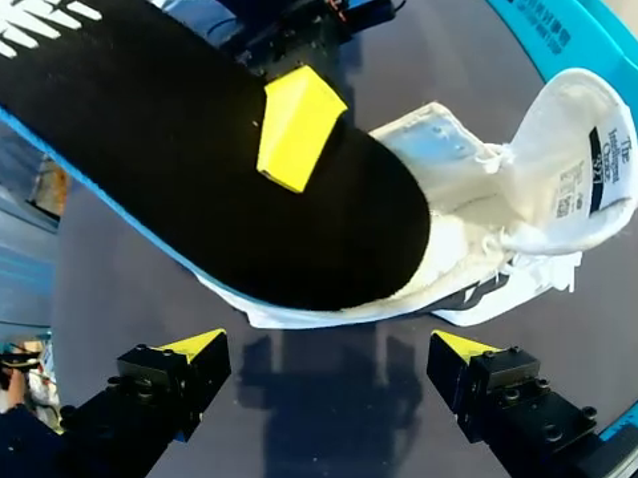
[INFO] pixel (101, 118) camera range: 5.1 cm
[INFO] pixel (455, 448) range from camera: 16.2 cm
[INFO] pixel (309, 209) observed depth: 10.2 cm
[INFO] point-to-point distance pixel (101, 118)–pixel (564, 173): 16.6 cm
